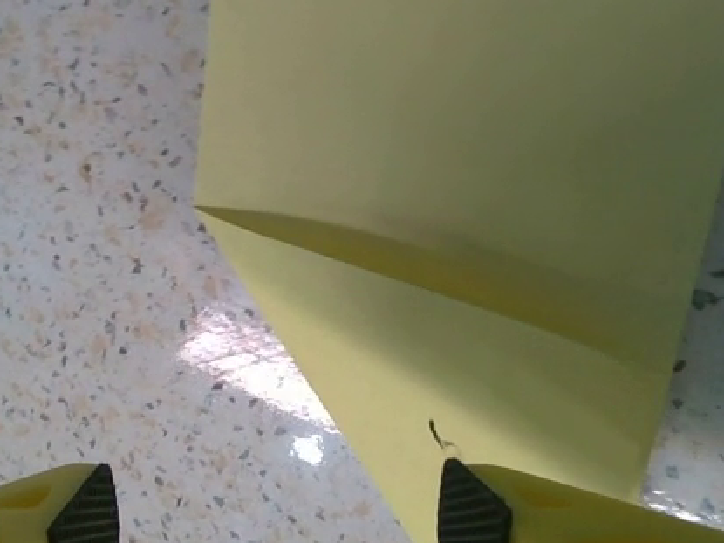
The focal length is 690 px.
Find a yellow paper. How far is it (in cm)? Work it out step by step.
Location: (482, 32)
Edges: (199, 166), (712, 201)
Size in the image = sqrt((712 - 199)**2 + (201 - 166)**2) = 514 px
Real size ~ 9.3 cm
Depth = focal length * real size / size in the image = 690 * 9.3 / 514 = 12.5 cm
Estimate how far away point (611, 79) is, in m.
0.11
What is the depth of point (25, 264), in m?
0.17
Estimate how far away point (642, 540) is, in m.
0.07
